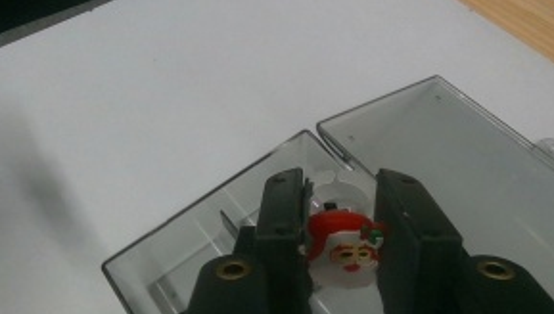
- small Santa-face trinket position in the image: (344, 246)
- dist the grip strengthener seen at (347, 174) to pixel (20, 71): not in frame
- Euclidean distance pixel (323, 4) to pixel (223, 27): 0.09 m
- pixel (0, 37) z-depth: 0.38 m
